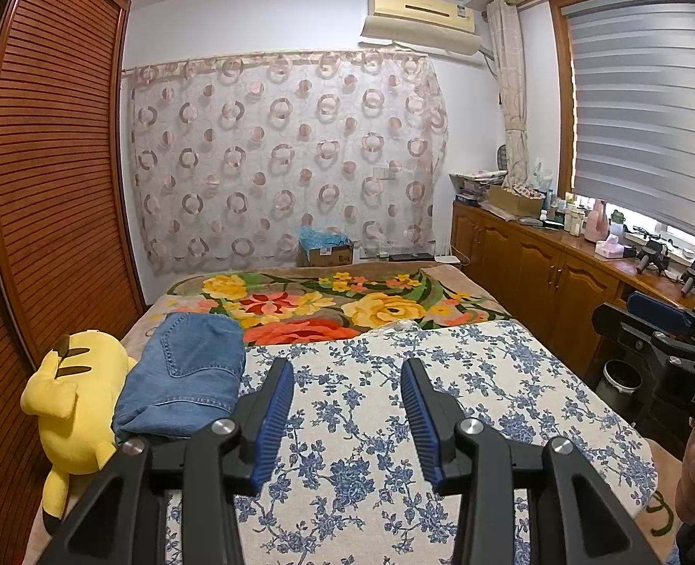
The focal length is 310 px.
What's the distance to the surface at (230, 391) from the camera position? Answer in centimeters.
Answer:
37.2 centimeters
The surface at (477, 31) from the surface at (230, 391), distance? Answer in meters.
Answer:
2.807 meters
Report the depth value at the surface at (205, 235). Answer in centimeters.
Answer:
205.0 centimeters
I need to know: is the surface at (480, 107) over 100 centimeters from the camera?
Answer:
yes
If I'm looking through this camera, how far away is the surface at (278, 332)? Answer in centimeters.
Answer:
106.8 centimeters
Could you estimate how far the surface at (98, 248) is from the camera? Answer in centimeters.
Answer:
86.8 centimeters
